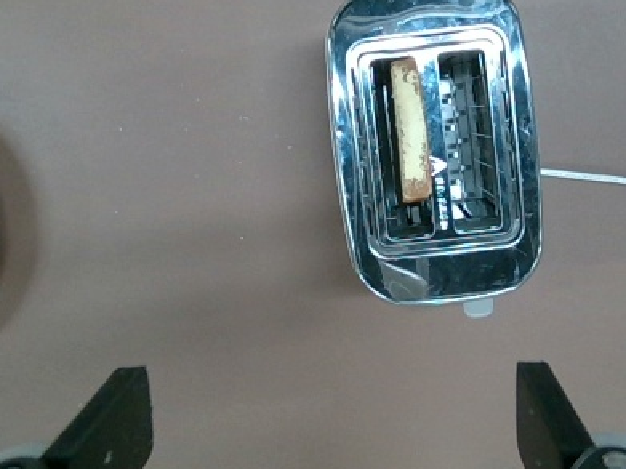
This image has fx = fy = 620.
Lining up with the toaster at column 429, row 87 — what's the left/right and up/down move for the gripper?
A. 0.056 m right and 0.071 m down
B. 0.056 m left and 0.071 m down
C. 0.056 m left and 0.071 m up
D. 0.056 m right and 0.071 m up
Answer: D.
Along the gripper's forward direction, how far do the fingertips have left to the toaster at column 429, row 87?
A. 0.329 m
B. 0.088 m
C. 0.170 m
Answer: A.
